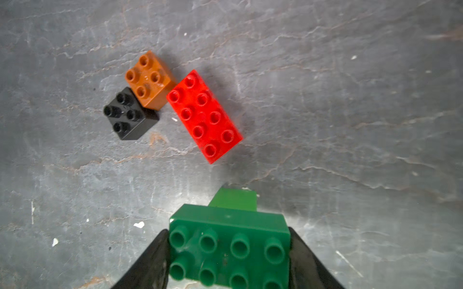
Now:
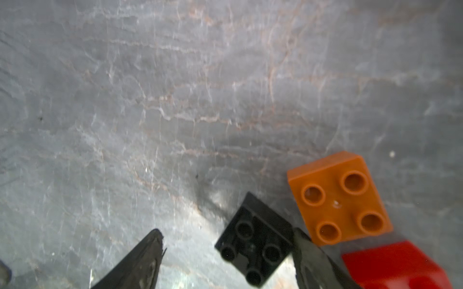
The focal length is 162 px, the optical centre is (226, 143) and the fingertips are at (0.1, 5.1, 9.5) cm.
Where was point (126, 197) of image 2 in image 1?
[51, 126]
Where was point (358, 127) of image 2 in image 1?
[168, 25]
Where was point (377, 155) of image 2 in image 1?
[179, 37]
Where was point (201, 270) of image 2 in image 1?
[108, 155]
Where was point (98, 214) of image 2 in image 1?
[31, 151]
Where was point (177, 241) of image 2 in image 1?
[90, 142]
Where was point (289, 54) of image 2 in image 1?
out of view
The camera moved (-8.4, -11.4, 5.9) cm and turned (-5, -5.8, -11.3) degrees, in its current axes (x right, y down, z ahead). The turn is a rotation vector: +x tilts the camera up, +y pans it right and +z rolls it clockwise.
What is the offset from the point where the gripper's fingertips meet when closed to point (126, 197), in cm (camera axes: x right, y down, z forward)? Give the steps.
Match in image 1: (51, 126)
Lens distortion: small
With the camera's turn undone = (51, 126) rotated by (5, 5.8, 11.3) degrees = (87, 84)
Shift in y = 84 - 197 = -113 px
Pixels from centre = 84 - 143 = -59 px
Depth = (focal length * move down - pixels from centre * move ahead) / shift = (162 * (-11.4) - (-59) * 5.9) / (-113) = (-1846.8 - (-348.1)) / (-113) = -1498.7 / (-113) = 13.3 cm
Right of the camera ≈ -8.2 cm
Down from the camera ≈ 4.1 cm
From the fingertips = (right, down, depth) - fingertips = (-8.2, 4.1, 13.3) - (0.1, 5.1, 9.5) = (-8.3, -1.0, 3.8) cm
Between the fingers? no
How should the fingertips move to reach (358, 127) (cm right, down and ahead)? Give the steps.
Match in image 1: (168, 25)
Lens distortion: small
With the camera's turn undone = (168, 25) rotated by (5, 5.8, 11.3) degrees = (209, -3)
Shift in x = 209 - 358 = -149 px
Pixels from centre = 209 - 226 = -17 px
Depth = (focal length * move right - pixels from centre * move ahead) / shift = (162 * (-8.4) - (-17) * 5.9) / (-149) = (-1360.8 - (-100.3)) / (-149) = -1260.5 / (-149) = 8.5 cm
Right of the camera = (x - centre x) * depth / focal length = (358 - 226) * 8.5 / 162 = 6.9 cm
Down from the camera = (y - centre y) * depth / focal length = (127 - 143) * 8.5 / 162 = -0.8 cm
From the fingertips = (right, down, depth) - fingertips = (6.9, -0.8, 8.5) - (0.1, 5.1, 9.5) = (6.8, -5.9, -1.0) cm
Between the fingers? no
